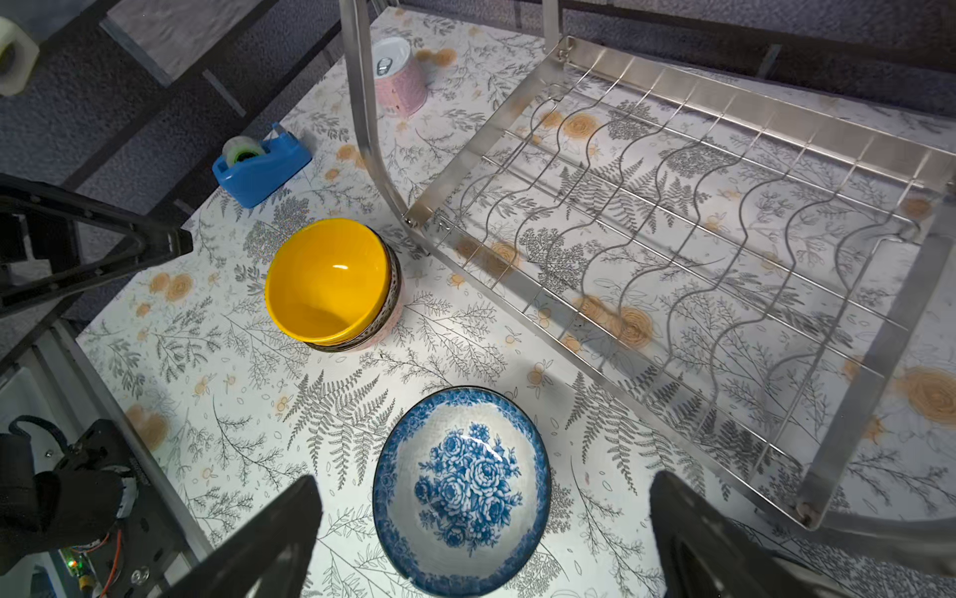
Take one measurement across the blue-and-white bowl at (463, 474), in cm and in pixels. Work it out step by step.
Real span ≈ 11.7 cm
Opposite edges: (373, 491), (549, 491)
Span in pixels = 549 - 373 = 176 px
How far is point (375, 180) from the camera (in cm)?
30.2
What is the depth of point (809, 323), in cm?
28.5
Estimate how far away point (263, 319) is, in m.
0.407
